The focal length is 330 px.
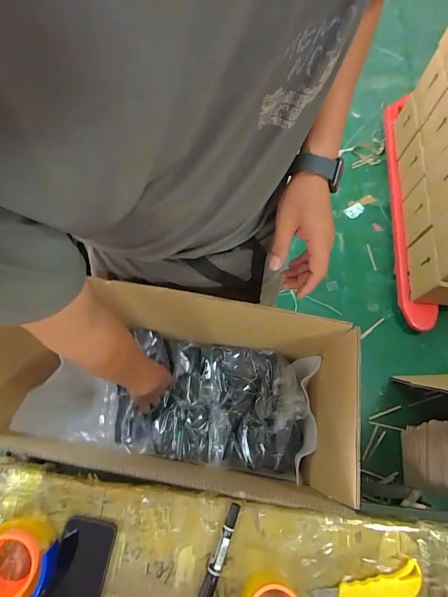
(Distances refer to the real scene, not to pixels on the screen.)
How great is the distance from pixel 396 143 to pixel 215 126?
1771mm

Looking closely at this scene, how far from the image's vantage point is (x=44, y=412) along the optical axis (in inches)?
25.75

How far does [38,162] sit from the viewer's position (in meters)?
0.207

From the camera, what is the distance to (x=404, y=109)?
5.317 feet

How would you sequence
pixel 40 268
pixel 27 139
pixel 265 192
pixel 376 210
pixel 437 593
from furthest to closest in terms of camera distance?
pixel 376 210 > pixel 437 593 > pixel 265 192 > pixel 40 268 > pixel 27 139

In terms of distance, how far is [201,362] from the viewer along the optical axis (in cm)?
75.8

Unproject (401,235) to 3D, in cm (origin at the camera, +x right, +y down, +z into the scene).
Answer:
(81.9, -28.8, 151.2)

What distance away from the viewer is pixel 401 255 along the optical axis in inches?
58.70

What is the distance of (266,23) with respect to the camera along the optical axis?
195 millimetres

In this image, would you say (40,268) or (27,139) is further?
(40,268)

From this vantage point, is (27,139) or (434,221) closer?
(27,139)

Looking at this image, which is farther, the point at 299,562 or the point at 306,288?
the point at 299,562

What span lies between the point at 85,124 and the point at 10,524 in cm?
59.2

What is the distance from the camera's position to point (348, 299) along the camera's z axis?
153.0cm

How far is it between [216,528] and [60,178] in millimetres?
541

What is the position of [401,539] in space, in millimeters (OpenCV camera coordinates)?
(278, 378, 509)

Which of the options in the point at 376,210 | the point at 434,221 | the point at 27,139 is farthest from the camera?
the point at 376,210

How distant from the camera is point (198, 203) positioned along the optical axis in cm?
34.3

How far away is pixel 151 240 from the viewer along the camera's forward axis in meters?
0.384

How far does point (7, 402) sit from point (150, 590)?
0.368m

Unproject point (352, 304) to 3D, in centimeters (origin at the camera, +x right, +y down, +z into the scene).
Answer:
(59.3, 2.6, 151.3)

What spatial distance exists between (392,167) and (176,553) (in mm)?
1810

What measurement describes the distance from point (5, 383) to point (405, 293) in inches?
57.81
